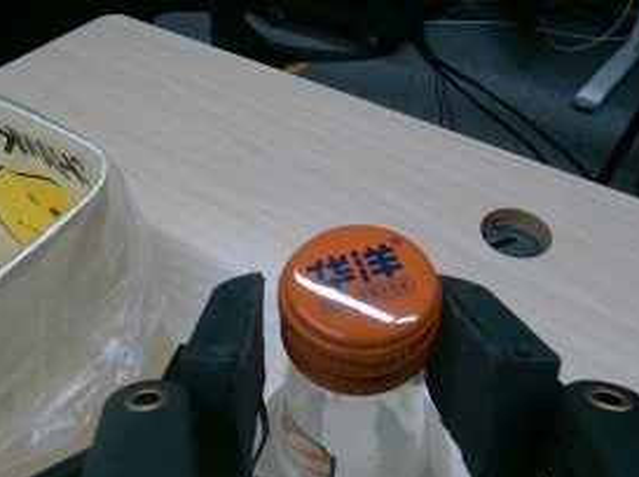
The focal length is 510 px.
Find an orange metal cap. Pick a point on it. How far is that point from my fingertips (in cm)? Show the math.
Where the fingertips would meet: at (340, 319), depth ≈ 11.2 cm
Orange metal cap: at (359, 284), depth ≈ 8.9 cm
Ahead = object depth - fingertip depth = 8.9 - 11.2 = -2.3 cm
Right of the fingertips ≈ 0.1 cm
Down from the fingertips ≈ -0.8 cm
Total distance = √(ahead² + right² + down²) = √((-2.3)² + 0.1² + (-0.8)²) = 2.4 cm
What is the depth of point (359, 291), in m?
0.088
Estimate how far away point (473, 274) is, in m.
0.343
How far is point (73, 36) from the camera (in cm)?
58.4
